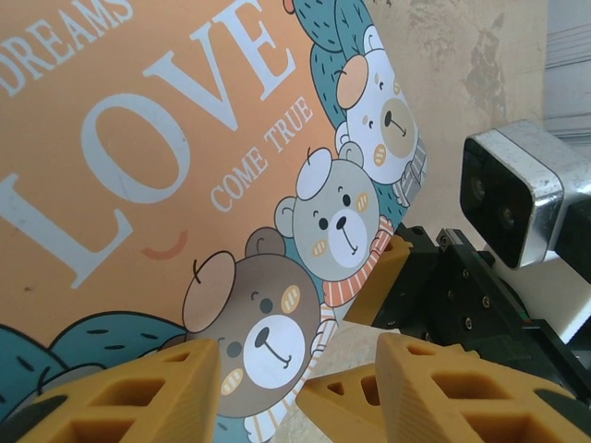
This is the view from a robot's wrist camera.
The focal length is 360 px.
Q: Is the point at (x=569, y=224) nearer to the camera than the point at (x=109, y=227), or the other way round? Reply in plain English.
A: The point at (x=109, y=227), by the look of it.
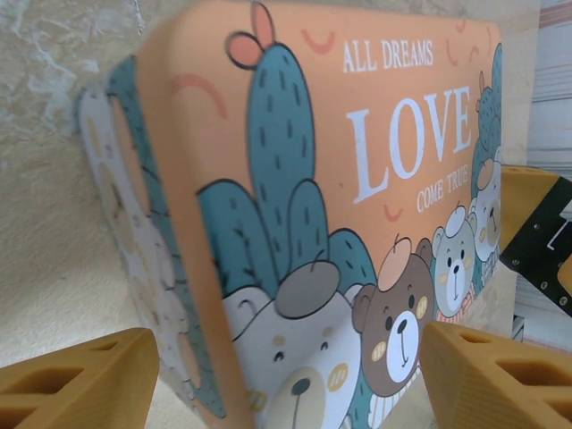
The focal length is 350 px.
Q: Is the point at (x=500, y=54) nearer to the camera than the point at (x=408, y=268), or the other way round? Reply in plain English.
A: The point at (x=408, y=268), by the look of it.
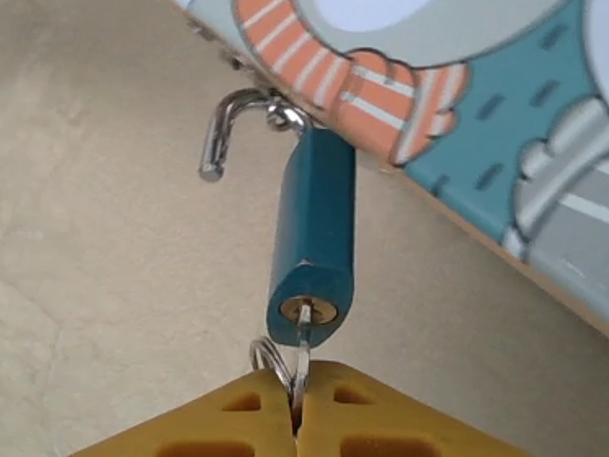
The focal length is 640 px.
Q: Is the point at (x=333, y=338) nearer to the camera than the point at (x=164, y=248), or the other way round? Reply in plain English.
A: The point at (x=333, y=338), by the look of it.
